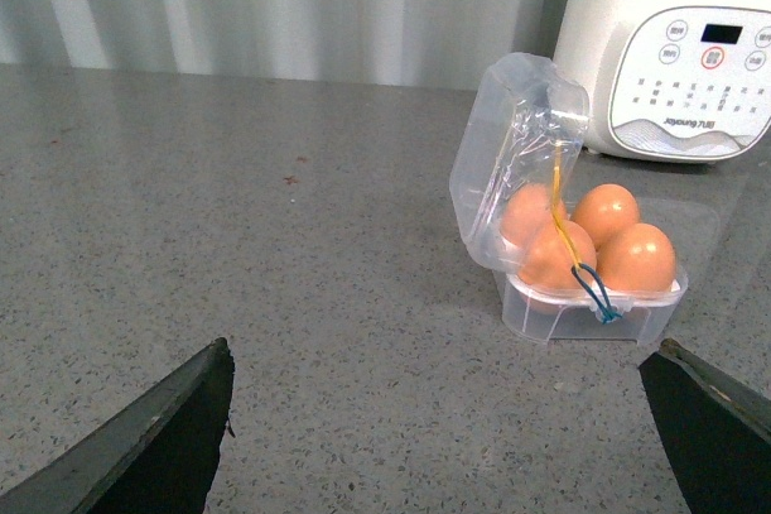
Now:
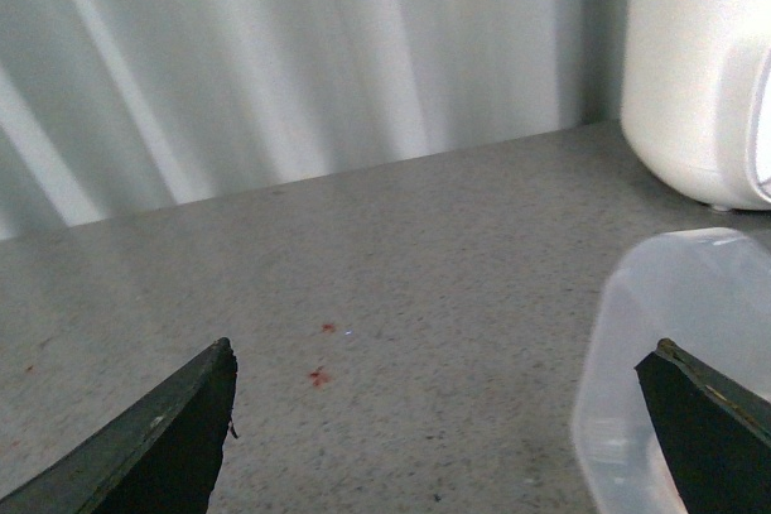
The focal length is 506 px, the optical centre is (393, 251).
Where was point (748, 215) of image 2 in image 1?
[609, 159]
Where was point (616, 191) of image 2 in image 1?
hidden
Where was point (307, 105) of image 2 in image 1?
[312, 16]
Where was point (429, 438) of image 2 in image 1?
[361, 216]
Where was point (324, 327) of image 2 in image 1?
[298, 159]
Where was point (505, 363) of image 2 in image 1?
[421, 194]
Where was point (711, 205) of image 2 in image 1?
[587, 148]
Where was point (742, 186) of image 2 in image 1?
[604, 130]
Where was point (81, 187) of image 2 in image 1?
[96, 34]
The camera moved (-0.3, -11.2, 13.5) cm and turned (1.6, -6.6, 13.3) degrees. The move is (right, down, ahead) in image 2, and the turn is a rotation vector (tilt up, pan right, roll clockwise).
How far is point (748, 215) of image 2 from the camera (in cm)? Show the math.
In image 1: (609, 159)
Lens distortion: small
With the camera's turn undone = (609, 159) rotated by (-1.6, 6.6, -13.3) degrees = (652, 112)
Shift in y = 112 − 215 = -103 px
Pixels from centre = 112 − 251 = -139 px
Depth = (focal length × move down − pixels from centre × move ahead) / shift = (506 × (-11.2) − (-139) × 13.5) / (-103) = (-5667.2 − (-1876.5)) / (-103) = -3790.7 / (-103) = 36.8 cm
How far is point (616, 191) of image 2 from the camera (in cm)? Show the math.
In image 1: hidden, so can't triangulate
Depth by eye ≈ 43.6 cm
